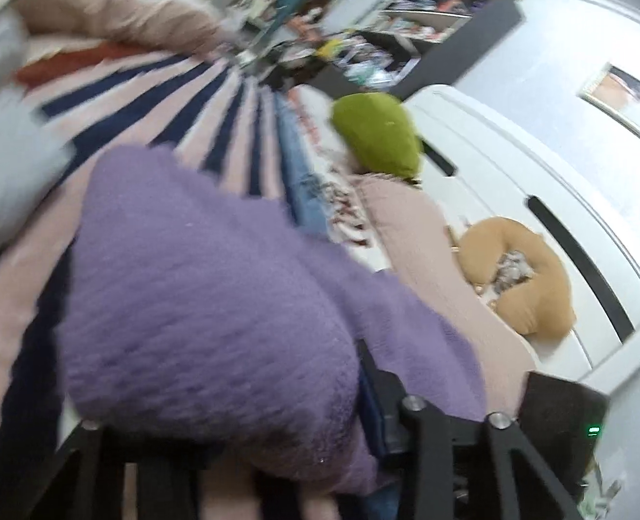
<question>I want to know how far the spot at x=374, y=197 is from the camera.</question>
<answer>0.700 metres</answer>
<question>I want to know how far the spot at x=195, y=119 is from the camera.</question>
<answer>0.416 metres</answer>
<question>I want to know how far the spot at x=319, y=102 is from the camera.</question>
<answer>1.094 metres</answer>
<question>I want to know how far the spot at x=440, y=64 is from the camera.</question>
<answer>1.282 metres</answer>
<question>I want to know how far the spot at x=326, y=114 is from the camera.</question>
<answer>0.977 metres</answer>
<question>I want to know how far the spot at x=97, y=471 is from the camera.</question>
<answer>0.041 metres</answer>
